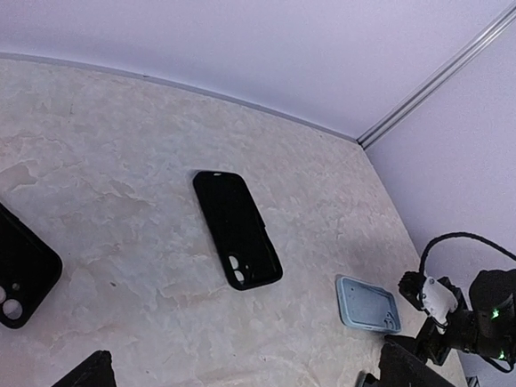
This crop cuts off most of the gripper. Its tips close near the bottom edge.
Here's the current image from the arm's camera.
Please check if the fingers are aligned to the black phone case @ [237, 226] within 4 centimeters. No
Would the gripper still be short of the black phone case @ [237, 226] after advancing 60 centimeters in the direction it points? No
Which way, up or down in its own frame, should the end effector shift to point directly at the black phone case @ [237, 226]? Down
